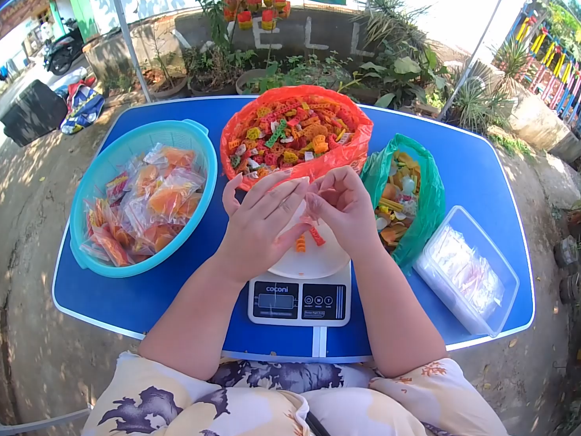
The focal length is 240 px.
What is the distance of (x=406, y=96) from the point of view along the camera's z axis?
1.411m

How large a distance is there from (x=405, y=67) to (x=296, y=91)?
113.5 centimetres

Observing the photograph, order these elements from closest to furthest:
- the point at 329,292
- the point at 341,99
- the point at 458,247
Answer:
the point at 329,292 < the point at 458,247 < the point at 341,99

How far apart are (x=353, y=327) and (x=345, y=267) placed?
0.099 m

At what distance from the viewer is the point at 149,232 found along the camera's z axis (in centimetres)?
32.7

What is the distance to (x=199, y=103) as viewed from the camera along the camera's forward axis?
0.631 meters

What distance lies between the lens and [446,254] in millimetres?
392

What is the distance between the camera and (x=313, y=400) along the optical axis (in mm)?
215

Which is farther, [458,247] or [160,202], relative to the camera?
[458,247]

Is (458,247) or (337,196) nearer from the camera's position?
(337,196)

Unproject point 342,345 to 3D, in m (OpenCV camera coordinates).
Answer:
(0.082, 0.200, 0.339)

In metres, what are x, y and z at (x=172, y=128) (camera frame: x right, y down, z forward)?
(-0.240, -0.185, 0.429)

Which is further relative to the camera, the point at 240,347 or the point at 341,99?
the point at 341,99

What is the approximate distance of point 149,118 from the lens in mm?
593

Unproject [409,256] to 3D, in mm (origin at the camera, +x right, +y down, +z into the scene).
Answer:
(212, 65, 391)

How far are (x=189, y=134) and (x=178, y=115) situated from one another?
0.935 feet

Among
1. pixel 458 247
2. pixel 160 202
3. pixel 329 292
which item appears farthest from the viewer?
pixel 458 247

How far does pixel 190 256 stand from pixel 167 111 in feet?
1.624

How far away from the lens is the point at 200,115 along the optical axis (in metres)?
0.655

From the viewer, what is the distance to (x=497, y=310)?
325mm

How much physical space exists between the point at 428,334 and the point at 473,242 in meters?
0.259

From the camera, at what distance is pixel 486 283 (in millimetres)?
344

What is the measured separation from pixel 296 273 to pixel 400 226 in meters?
0.222
